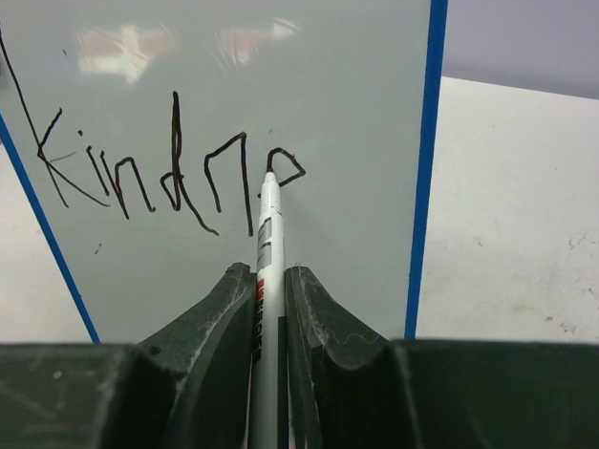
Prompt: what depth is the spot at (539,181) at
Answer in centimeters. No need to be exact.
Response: 45 cm

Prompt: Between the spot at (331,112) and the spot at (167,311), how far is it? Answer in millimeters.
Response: 160 mm

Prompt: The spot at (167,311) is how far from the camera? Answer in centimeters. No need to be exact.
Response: 25 cm

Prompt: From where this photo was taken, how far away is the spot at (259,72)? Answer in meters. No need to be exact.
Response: 0.17 m

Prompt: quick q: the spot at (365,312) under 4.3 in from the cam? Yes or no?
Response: no

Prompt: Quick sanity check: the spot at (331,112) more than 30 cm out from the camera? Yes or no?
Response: no

